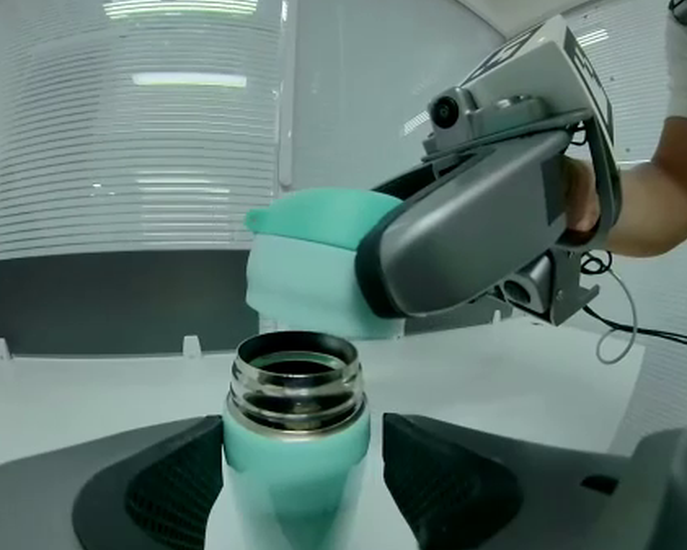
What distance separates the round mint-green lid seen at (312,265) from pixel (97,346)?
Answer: 68.0 centimetres
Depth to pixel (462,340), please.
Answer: 75.1 centimetres
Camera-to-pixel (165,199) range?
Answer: 48.0 centimetres
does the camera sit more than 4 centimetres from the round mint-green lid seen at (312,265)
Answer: yes
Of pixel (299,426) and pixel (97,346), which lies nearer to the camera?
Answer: pixel (299,426)
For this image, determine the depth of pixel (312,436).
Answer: 6.1 centimetres
